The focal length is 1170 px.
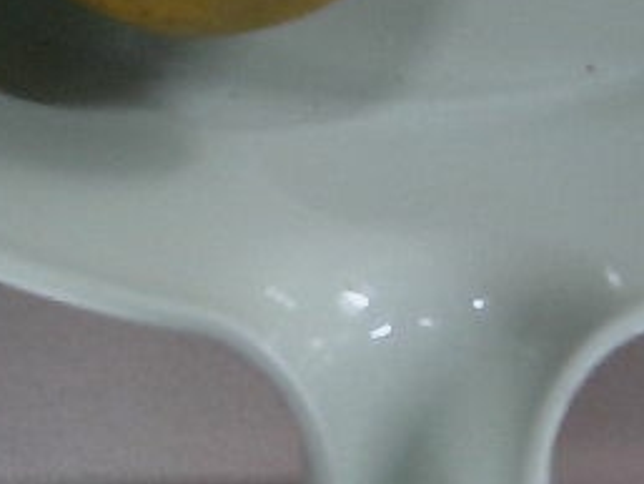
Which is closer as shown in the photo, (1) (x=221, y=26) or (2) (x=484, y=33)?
(1) (x=221, y=26)

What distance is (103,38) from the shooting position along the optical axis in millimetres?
168

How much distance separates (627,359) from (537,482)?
0.088 m

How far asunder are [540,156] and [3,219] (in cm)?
7.2

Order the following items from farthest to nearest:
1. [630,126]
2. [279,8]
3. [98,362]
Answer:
1. [98,362]
2. [630,126]
3. [279,8]

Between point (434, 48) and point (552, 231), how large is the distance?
0.130ft

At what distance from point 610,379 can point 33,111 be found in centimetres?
11.6

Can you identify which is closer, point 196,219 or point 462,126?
point 196,219

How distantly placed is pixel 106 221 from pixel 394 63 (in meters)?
0.053

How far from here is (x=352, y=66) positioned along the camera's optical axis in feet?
0.563

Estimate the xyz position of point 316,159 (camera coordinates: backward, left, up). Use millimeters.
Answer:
(-162, 1, 12)

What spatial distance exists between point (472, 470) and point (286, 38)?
7.1 cm

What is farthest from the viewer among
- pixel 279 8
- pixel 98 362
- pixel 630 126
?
pixel 98 362

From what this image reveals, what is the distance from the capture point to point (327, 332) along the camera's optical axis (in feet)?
0.456

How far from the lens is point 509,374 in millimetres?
136

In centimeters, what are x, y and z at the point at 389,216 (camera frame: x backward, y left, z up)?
(-15.0, -0.9, 0.3)

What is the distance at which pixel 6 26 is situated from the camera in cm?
16.6

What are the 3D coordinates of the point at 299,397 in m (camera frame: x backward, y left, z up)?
(-0.135, 0.003, -0.018)

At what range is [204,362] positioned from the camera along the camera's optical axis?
0.211 m

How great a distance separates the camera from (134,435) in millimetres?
215

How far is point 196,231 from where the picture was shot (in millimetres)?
145

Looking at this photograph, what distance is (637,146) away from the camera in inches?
6.26
